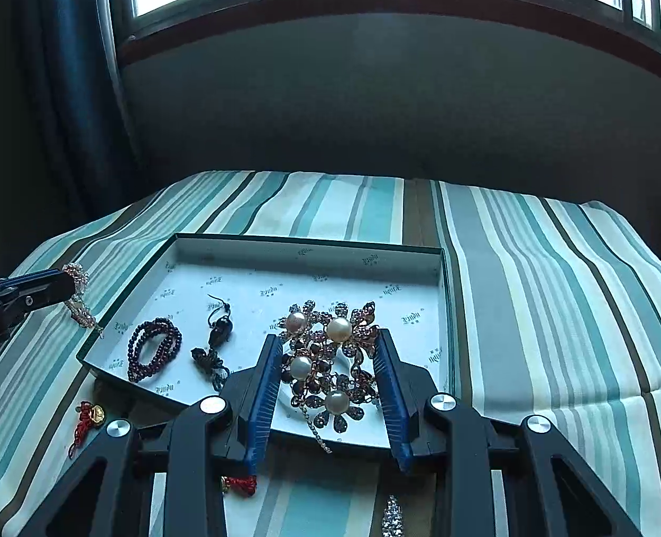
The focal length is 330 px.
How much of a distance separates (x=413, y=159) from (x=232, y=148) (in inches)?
19.71

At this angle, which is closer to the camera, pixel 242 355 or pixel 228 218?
pixel 242 355

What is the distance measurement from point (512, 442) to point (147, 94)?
110.5cm

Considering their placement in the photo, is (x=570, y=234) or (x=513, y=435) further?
(x=570, y=234)

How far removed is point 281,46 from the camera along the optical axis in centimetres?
64.8

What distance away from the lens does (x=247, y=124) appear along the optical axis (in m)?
0.798

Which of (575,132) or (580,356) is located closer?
(580,356)

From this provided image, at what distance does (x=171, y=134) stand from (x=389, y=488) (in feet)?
3.372

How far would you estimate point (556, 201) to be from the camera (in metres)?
0.498

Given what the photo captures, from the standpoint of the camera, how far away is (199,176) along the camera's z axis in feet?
2.185

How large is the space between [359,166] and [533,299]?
1.999 ft

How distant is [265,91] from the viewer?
0.730m

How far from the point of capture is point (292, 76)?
2.280ft

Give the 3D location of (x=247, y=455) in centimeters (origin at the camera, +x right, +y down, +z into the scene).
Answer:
(-2.0, 4.5, 6.7)

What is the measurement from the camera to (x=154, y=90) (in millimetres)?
767

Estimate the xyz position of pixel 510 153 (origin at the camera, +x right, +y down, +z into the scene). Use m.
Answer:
(0.455, -0.287, 0.689)

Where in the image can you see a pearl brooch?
(329, 358)

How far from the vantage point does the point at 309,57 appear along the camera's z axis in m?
0.656
